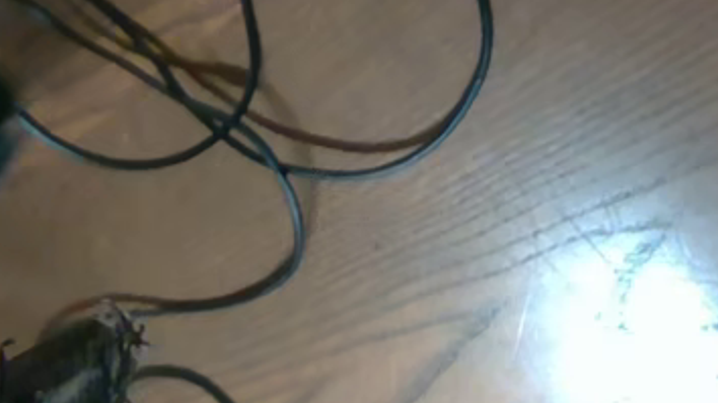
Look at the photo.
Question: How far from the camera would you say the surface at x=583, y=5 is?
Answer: 24.6 centimeters

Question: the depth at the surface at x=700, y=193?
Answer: 25.1 centimeters

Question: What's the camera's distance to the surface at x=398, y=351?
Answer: 33.4 centimeters

